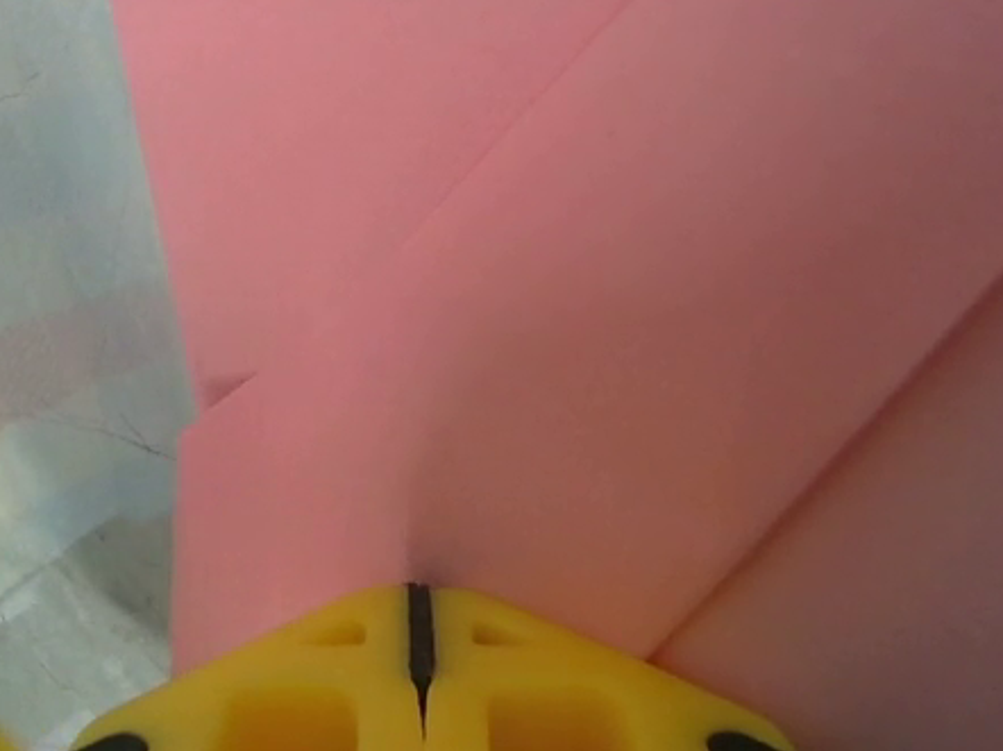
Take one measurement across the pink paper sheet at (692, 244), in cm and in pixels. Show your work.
Actual size: about 2.9 cm
Edges: (543, 93), (866, 421)
Size in the image = sqrt((866 - 543)^2 + (421 - 93)^2) = 460 px
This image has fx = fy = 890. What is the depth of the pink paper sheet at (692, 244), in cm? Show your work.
Depth = focal length * actual size / size in the image = 890 * 2.9 / 460 = 5.6 cm
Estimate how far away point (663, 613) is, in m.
0.071
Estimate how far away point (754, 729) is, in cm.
6.3
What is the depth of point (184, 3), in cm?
8.4
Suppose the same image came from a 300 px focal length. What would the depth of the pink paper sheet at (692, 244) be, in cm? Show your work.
Depth = focal length * actual size / size in the image = 300 * 2.9 / 460 = 1.9 cm
